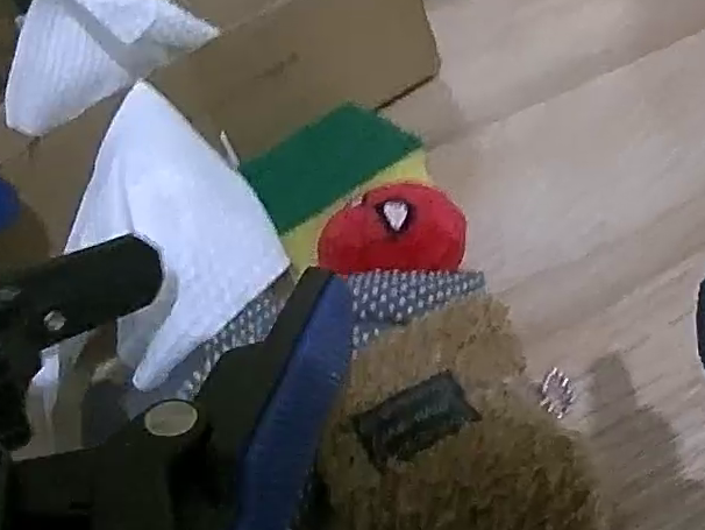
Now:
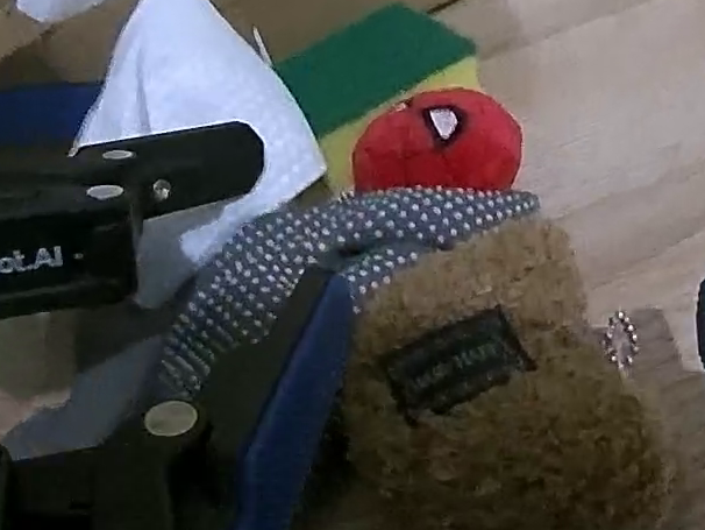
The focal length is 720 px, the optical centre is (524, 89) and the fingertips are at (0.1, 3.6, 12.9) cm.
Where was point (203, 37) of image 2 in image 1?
[174, 145]
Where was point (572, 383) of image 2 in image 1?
[512, 429]
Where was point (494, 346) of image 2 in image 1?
[446, 403]
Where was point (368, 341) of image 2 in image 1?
[341, 404]
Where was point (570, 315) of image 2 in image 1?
[510, 374]
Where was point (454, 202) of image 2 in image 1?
[409, 283]
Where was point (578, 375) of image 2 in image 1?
[517, 423]
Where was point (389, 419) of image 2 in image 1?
[361, 468]
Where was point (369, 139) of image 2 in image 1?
[330, 232]
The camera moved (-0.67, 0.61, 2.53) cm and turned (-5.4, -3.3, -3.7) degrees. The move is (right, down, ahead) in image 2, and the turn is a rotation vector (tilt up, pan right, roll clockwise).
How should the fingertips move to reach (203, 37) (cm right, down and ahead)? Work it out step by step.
Match in image 1: (174, 145)
Lens distortion: too large to triangulate
Estimated depth ≈ 18.9 cm
Right of the camera ≈ -9.1 cm
Down from the camera ≈ -1.4 cm
From the fingertips = (right, down, depth) - fingertips = (-9.1, -1.4, 18.9) - (0.1, 3.6, 12.9) = (-9.2, -5.0, 6.0) cm
If I closed now, would that point be between the fingertips? no
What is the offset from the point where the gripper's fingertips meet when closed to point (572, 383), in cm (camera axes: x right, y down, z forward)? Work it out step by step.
Match in image 1: (512, 429)
Lens distortion: too large to triangulate
Estimated depth ≈ 11.2 cm
Right of the camera ≈ 0.8 cm
Down from the camera ≈ 4.9 cm
From the fingertips = (right, down, depth) - fingertips = (0.8, 4.9, 11.2) - (0.1, 3.6, 12.9) = (0.7, 1.3, -1.7) cm
If I closed now, would that point be between the fingertips? yes
